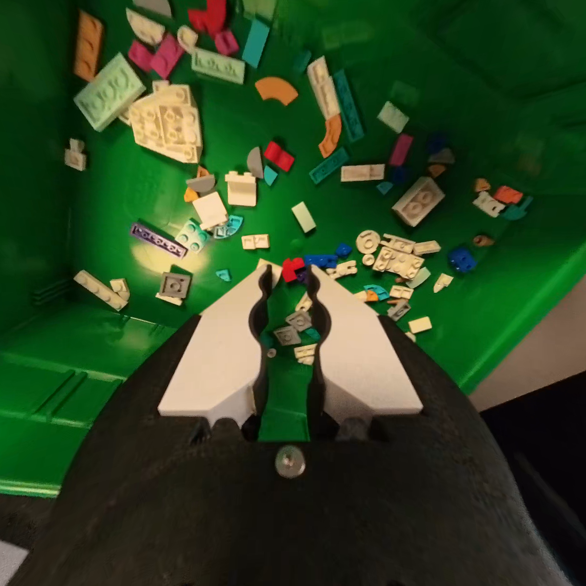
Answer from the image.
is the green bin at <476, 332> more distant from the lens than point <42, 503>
Nope
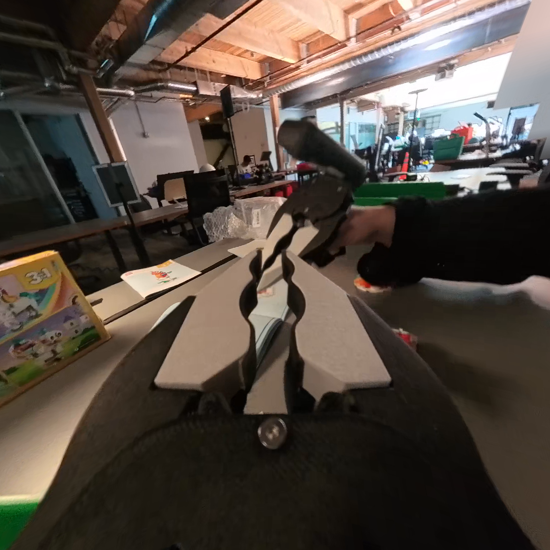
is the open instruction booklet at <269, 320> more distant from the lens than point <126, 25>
Nope
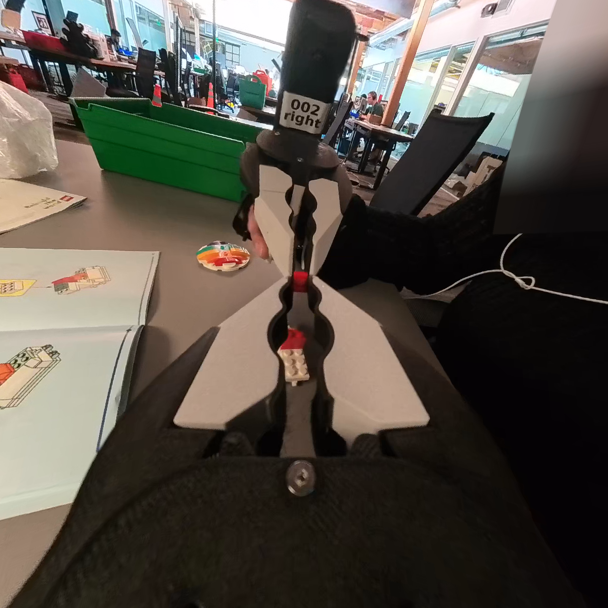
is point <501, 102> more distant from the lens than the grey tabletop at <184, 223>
Yep
